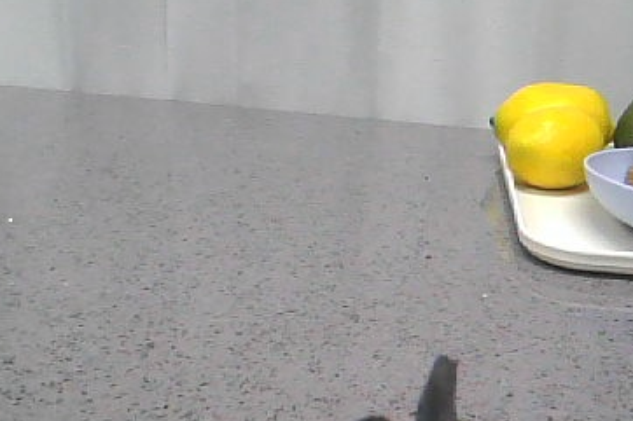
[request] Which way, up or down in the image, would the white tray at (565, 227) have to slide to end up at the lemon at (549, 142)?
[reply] up
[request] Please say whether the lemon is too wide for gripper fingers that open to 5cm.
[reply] Yes
